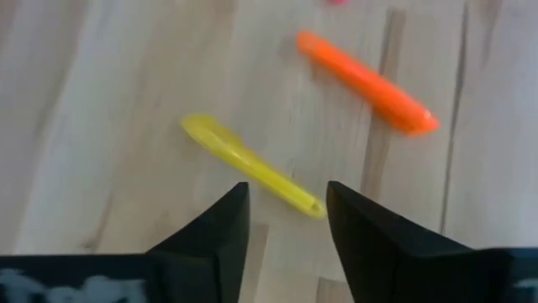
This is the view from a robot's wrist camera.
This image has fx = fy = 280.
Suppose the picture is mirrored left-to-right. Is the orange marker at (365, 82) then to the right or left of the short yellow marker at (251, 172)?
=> left
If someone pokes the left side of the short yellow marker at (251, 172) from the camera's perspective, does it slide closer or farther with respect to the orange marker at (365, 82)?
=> closer
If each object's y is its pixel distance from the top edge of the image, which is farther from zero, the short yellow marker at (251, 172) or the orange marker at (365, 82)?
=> the short yellow marker
